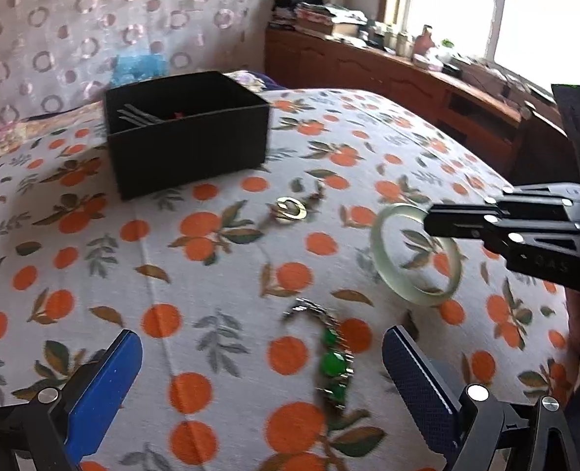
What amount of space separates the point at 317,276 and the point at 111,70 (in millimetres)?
2097

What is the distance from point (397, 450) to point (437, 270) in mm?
125

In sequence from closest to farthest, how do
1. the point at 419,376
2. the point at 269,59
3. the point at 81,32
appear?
the point at 419,376, the point at 81,32, the point at 269,59

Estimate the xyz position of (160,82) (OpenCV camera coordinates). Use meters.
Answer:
(-0.128, -0.158, 0.259)

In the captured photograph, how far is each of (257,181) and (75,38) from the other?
1991mm

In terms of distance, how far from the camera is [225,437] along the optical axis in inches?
4.15

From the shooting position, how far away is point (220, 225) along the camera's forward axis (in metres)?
0.20

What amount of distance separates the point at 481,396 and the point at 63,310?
193 mm

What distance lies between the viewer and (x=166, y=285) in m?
0.16

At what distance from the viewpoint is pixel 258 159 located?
247 mm

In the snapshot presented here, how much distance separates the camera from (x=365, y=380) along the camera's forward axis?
5.24 inches

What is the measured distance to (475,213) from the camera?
0.17 meters

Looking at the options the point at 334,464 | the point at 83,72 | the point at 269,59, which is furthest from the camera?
the point at 269,59

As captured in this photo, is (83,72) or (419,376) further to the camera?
(83,72)

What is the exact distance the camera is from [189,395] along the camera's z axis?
116 mm

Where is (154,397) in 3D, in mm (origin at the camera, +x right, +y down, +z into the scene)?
(-60, 73, 112)

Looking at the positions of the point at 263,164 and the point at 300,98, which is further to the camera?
the point at 300,98

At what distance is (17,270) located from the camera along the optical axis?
0.14m

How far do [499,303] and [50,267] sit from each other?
31.1cm

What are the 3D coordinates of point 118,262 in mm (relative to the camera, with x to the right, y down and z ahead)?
(-104, 16, 162)

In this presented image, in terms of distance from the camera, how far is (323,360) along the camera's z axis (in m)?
0.14

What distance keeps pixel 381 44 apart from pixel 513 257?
1902 mm

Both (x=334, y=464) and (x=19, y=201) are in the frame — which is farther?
(x=19, y=201)
